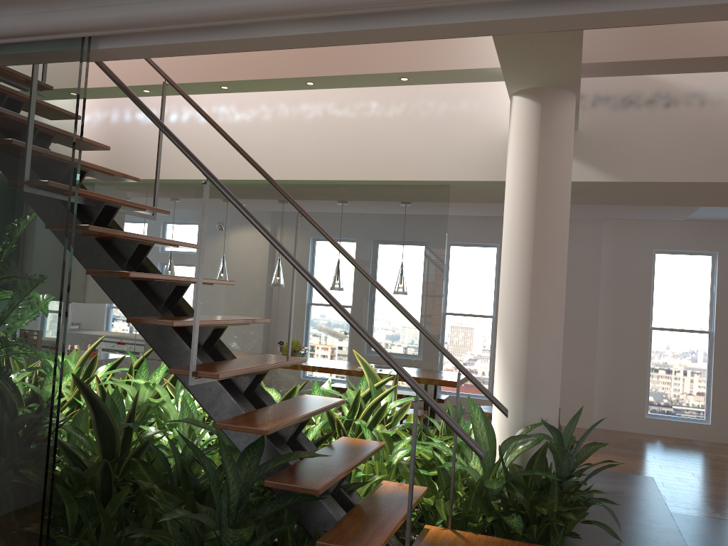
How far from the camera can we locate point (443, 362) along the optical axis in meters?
8.85

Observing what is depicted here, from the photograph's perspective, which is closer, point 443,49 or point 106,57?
point 106,57

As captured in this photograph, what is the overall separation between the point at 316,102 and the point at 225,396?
258 centimetres

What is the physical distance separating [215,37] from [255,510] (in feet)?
5.51

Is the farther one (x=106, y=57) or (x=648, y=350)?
(x=648, y=350)

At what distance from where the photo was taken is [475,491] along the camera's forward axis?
2.76 m

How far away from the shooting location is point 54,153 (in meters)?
2.12

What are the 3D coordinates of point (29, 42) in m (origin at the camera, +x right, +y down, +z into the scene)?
(-1.16, -0.80, 2.19)

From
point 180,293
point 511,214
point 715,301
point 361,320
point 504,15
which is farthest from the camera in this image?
point 715,301

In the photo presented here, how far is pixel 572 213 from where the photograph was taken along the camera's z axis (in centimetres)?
677

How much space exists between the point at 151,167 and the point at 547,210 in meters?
3.07

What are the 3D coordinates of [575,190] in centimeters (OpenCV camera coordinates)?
(138, -54, 410)

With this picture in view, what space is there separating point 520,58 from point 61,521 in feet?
8.96

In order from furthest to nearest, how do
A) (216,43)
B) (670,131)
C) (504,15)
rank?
(670,131) → (216,43) → (504,15)

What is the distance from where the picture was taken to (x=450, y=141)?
4.08 metres

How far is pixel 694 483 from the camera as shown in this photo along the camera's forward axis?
5.71 meters

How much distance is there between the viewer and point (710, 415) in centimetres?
775

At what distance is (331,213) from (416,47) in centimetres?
143

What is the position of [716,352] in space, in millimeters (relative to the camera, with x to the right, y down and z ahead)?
(4336, 982, 7745)

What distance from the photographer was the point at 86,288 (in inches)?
200

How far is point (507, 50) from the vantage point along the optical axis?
2.71 metres

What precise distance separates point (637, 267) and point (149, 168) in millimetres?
6139

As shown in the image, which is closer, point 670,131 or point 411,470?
point 411,470
